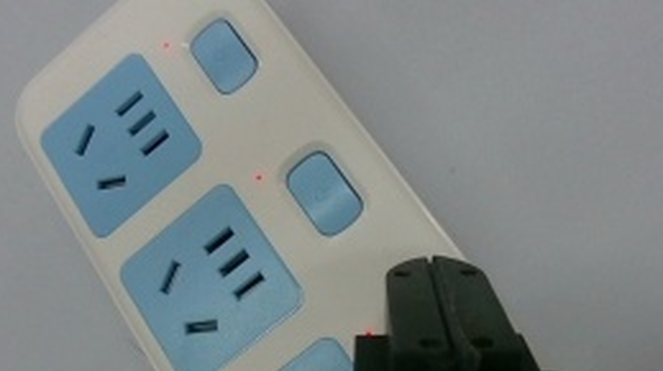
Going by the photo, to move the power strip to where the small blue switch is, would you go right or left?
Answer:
right
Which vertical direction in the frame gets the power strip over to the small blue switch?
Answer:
down
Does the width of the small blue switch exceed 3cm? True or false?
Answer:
False
